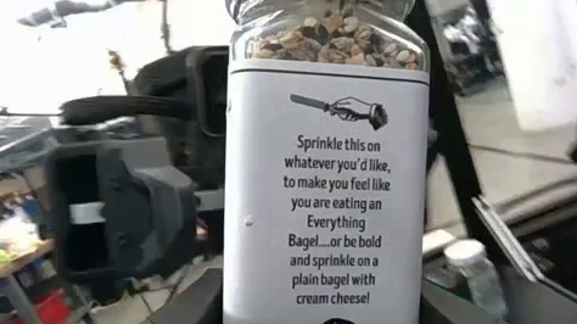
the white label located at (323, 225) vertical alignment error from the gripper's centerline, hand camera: up: 2.8 cm
